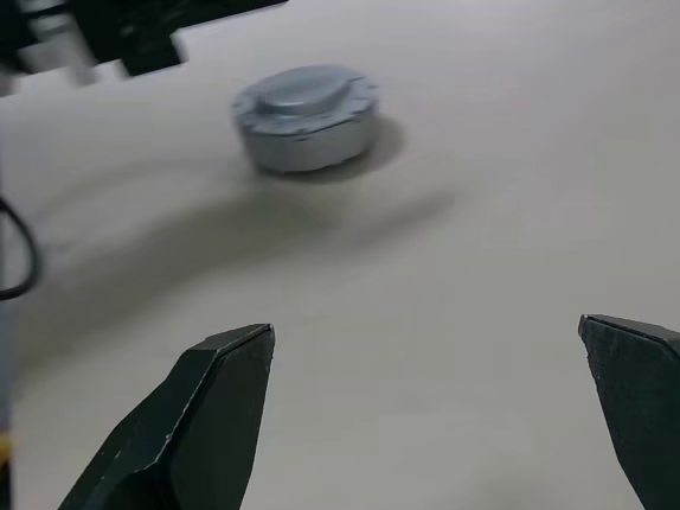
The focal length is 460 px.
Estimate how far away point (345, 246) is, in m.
0.25
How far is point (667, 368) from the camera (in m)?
0.07
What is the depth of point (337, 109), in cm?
28.0
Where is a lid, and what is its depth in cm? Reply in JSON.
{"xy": [306, 118], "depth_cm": 27.6}
